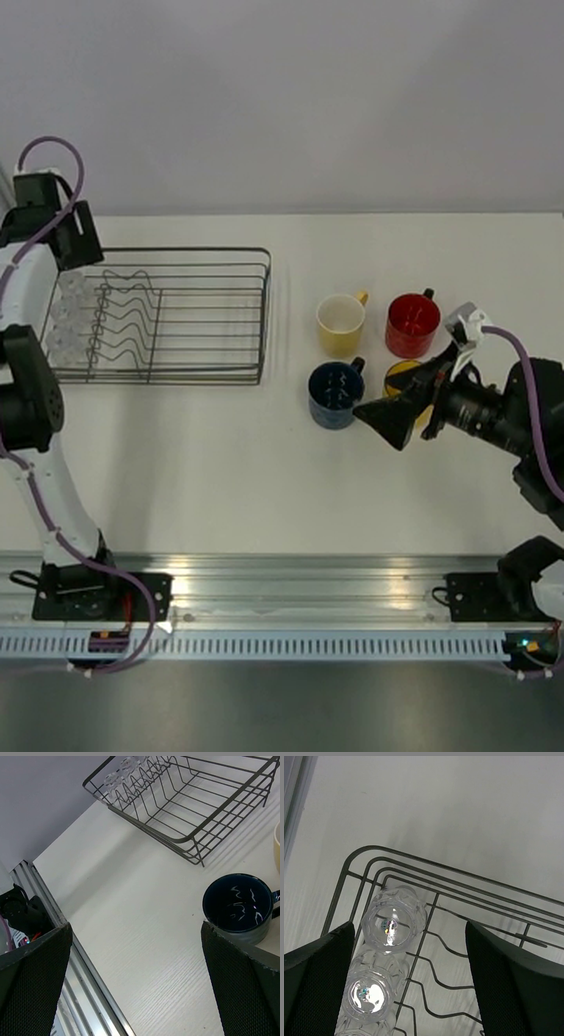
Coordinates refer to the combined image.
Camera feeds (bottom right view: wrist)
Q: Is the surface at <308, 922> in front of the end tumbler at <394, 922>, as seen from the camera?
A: No.
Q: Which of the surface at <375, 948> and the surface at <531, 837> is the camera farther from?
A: The surface at <531, 837>.
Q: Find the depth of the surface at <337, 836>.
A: 10.6 inches.
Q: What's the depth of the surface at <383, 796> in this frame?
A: 10.6 inches.
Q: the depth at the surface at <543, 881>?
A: 11.1 inches.
